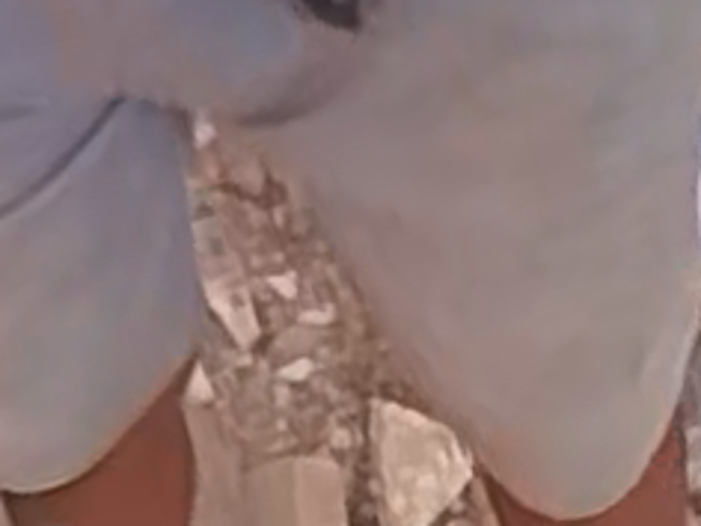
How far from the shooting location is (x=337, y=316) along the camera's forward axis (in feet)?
5.089

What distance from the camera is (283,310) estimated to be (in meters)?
1.554

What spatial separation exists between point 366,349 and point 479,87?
35.09 inches

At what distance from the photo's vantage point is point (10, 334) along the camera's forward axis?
0.816 m

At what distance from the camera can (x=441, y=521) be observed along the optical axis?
1.448 meters

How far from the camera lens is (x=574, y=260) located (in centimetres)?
73.2

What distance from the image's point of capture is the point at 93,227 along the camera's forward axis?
0.824 m

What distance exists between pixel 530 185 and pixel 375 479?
0.780 meters

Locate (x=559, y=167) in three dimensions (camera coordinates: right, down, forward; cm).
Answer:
(7.3, -3.3, 69.0)

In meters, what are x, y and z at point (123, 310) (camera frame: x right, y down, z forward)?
(-0.094, 0.020, 0.848)

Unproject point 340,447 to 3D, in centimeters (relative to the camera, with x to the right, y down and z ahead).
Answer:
(-0.7, 13.6, 146.6)

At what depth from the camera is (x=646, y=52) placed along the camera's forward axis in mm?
675

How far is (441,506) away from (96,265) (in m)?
0.657

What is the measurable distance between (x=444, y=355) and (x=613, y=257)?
9.8 cm

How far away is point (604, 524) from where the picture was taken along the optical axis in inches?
39.57

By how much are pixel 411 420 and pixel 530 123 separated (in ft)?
2.709

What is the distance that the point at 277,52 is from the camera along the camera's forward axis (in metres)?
0.675
